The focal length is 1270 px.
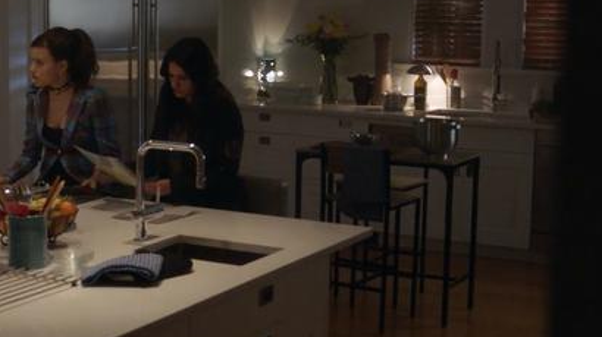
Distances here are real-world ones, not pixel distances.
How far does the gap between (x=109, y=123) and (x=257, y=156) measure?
12.4ft

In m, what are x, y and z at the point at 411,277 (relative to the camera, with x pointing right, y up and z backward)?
(0.55, -0.55, -6.39)

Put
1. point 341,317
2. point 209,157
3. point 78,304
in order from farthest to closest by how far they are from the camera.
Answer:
point 341,317, point 209,157, point 78,304

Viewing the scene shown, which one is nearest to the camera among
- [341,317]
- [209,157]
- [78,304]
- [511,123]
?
[78,304]

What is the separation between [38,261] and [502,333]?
3.16 meters

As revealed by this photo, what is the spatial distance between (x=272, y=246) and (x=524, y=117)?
4.35 metres

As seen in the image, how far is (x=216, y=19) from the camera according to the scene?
27.5 ft

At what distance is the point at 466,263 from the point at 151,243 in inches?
164

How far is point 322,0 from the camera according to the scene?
8.92 m

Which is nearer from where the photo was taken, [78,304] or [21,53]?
[78,304]

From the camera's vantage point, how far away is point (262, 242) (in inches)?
154

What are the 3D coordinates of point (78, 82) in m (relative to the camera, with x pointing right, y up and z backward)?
(-0.80, 0.31, -4.54)

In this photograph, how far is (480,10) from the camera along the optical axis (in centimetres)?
846

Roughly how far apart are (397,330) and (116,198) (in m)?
1.99

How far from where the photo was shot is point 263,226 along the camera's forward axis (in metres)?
4.17

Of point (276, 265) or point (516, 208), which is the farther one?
point (516, 208)

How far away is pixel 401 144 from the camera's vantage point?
271 inches

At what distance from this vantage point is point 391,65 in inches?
344

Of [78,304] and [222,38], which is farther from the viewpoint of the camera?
[222,38]

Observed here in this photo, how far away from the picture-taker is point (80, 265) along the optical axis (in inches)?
138

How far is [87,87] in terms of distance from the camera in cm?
456

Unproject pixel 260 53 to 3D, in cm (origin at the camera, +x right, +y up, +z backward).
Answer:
(-29, 82, -901)

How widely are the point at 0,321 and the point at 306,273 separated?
1.17m
